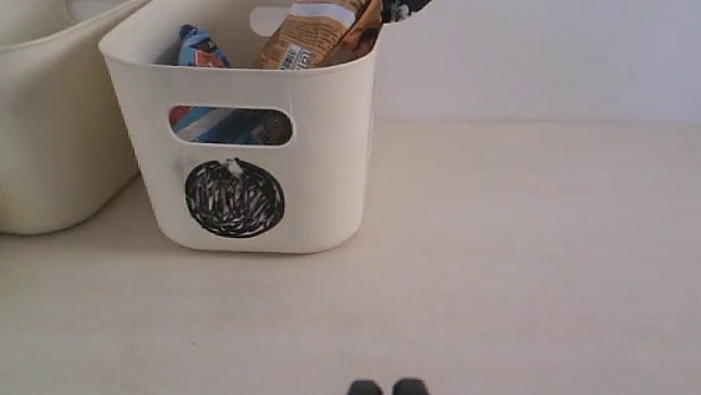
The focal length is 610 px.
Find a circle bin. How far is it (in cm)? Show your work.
Position in the image: (291, 197)
Edge pixels: (125, 118), (371, 118)
Size in pixels = 371 - 125 = 246 px
Real size ~ 16.2 cm
Distance = focal length * real size / size in pixels = 610 * 16.2 / 246 = 40.2 cm
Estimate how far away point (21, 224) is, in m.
0.460
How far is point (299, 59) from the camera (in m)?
0.460
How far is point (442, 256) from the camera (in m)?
0.464
